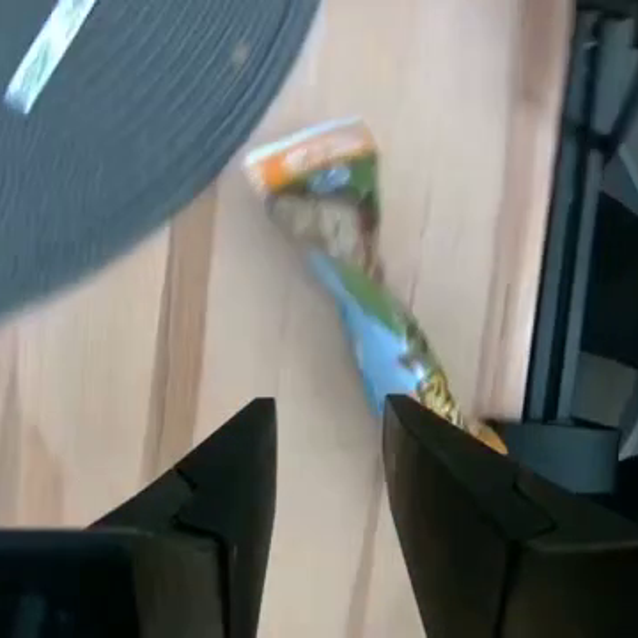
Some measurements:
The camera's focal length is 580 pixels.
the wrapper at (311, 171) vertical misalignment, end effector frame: Up by 3.7 centimeters.
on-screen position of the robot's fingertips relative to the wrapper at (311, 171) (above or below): Below.
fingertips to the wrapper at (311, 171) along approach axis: 11.8 centimeters.
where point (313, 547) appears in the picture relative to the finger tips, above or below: Below.
